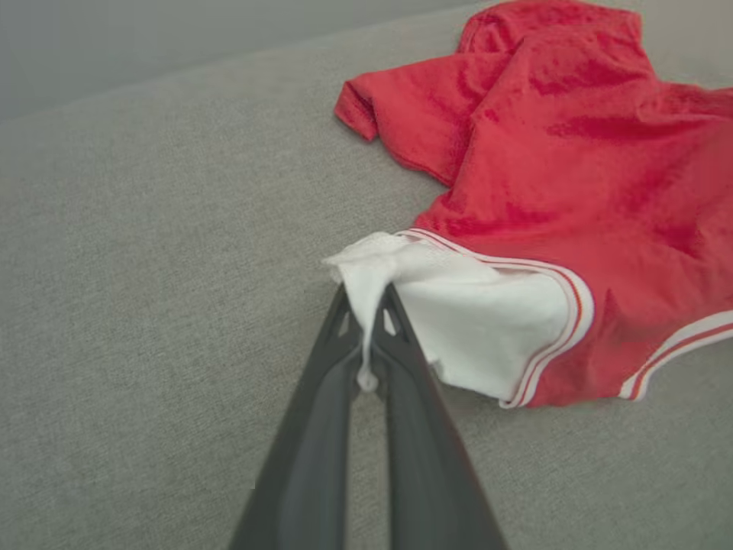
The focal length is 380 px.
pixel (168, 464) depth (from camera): 187 mm
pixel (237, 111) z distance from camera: 286 mm
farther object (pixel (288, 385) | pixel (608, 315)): Pixel (288, 385)
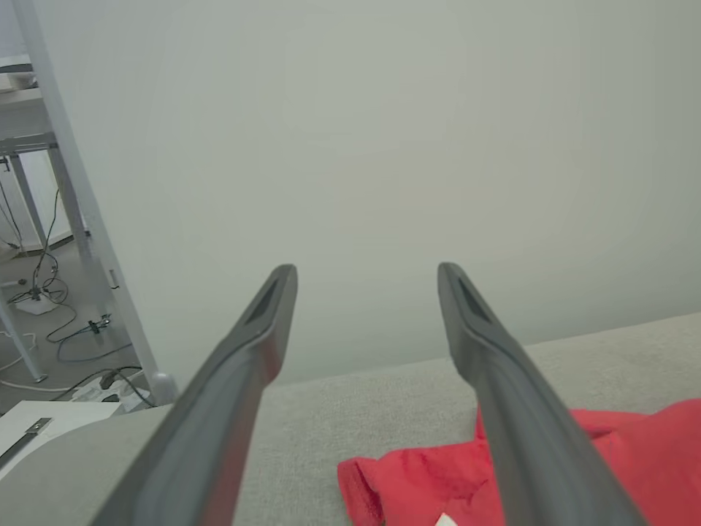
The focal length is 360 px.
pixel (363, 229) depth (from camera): 564 mm
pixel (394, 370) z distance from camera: 433 mm
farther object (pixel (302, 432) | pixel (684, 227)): Pixel (684, 227)
